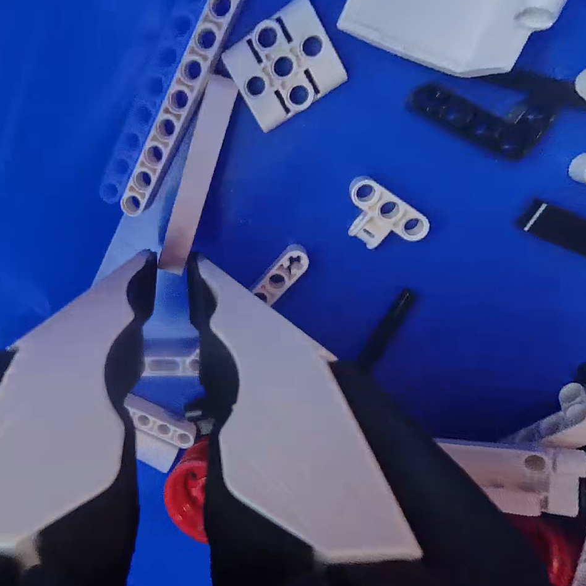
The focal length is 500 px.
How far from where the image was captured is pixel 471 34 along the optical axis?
0.430ft

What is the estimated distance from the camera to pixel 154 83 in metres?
0.13

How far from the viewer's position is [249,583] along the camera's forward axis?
7.4cm

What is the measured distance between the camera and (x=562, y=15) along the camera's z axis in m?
0.14

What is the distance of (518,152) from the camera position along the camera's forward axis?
0.14 metres

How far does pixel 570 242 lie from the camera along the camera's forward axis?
0.15 metres

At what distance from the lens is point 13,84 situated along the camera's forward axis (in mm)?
70

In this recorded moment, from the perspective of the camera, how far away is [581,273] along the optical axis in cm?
16.0

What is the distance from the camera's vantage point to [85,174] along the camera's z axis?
0.11 meters
